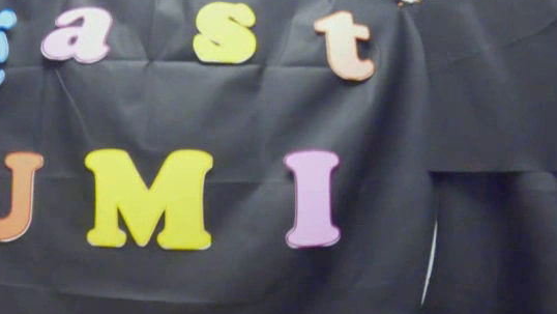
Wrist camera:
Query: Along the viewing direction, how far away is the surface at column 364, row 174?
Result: 971 millimetres
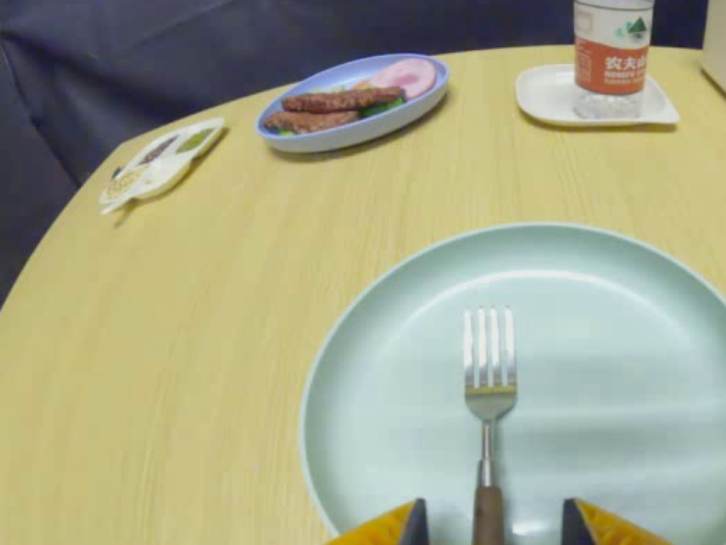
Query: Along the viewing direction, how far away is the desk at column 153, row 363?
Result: 293 millimetres
